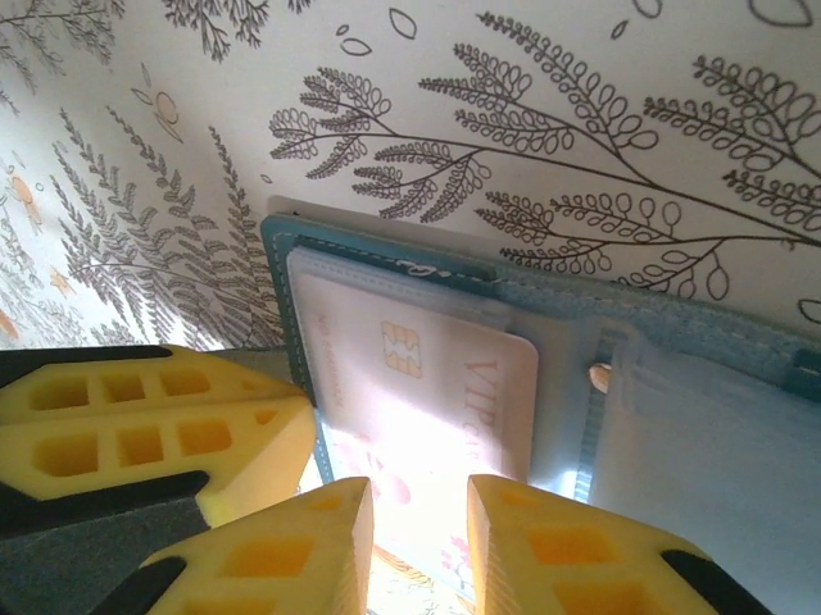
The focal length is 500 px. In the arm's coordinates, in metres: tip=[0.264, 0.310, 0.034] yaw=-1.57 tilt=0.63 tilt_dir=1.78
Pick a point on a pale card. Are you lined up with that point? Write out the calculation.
Pale card: at (430, 386)
Spot straight below the gripper: (461, 446)
Error right in the image: about -0.008 m
Error up in the image: about 0.013 m
Image right, in the arm's axes = (cos(yaw), sin(yaw)) = (cos(-1.57), sin(-1.57)) = (0.001, -1.000)
Image up, in the arm's axes = (-sin(yaw), cos(yaw)) = (1.000, 0.001)
Move = error right * image right + error up * image up = -0.008 * (0.001, -1.000) + 0.013 * (1.000, 0.001) = (0.013, 0.008) m
Target = tip + move = (0.264, 0.310) + (0.013, 0.008) = (0.277, 0.318) m
Distance to move = sqrt(0.013^2 + 0.008^2) = 0.015 m
Lined up (within 0.02 m)? 0.015 < 0.02, so yes
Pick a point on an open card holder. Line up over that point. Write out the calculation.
Open card holder: at (276, 274)
Spot straight below the gripper: (461, 446)
Error right in the image: about -0.053 m
Error up in the image: about 0.024 m
Image right, in the arm's axes = (cos(yaw), sin(yaw)) = (cos(-1.57), sin(-1.57)) = (0.001, -1.000)
Image up, in the arm's axes = (-sin(yaw), cos(yaw)) = (1.000, 0.001)
Move = error right * image right + error up * image up = -0.053 * (0.001, -1.000) + 0.024 * (1.000, 0.001) = (0.024, 0.053) m
Target = tip + move = (0.264, 0.310) + (0.024, 0.053) = (0.288, 0.363) m
Distance to move = sqrt(0.024^2 + 0.053^2) = 0.058 m
Lined up before moving (within 0.02 m)? 0.058 >= 0.02, so no
